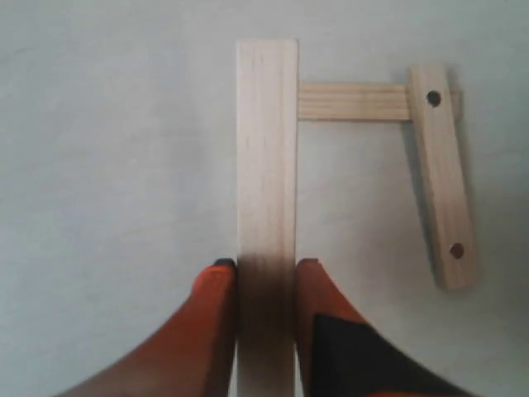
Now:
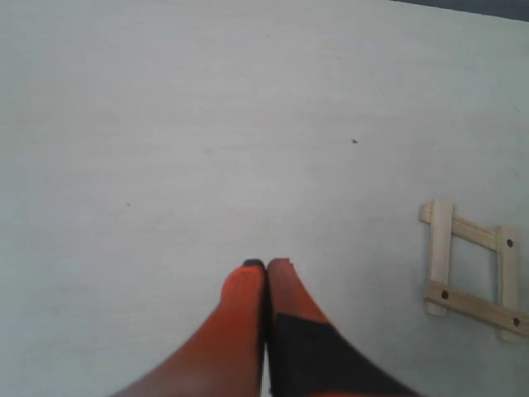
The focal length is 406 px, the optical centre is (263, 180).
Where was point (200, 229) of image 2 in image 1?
out of view
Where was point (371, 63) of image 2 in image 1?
out of view
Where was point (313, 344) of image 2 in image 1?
on the gripper
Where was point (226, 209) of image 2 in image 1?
out of view
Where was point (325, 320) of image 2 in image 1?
on the gripper
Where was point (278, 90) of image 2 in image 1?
out of view
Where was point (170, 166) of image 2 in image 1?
out of view
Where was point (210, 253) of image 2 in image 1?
out of view
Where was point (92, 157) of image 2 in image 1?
out of view
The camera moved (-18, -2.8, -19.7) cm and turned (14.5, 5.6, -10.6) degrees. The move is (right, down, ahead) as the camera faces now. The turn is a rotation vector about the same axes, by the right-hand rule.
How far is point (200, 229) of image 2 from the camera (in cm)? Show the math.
In image 1: out of view, so can't triangulate
Depth by eye ≈ 33.7 cm
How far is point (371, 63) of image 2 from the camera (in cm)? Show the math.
In image 1: out of view, so can't triangulate
Depth by eye ≈ 46.1 cm
